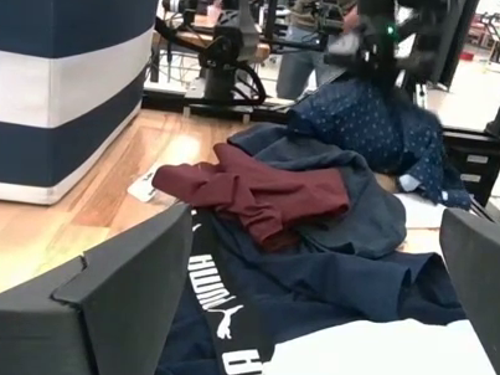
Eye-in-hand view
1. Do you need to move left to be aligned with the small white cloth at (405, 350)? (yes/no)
No.
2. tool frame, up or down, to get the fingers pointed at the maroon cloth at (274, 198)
Down.
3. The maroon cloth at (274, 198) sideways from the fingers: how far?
1.9 cm to the left.
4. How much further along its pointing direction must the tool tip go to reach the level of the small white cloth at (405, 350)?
12.1 cm.
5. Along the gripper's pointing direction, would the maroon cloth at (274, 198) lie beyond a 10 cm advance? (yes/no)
Yes.
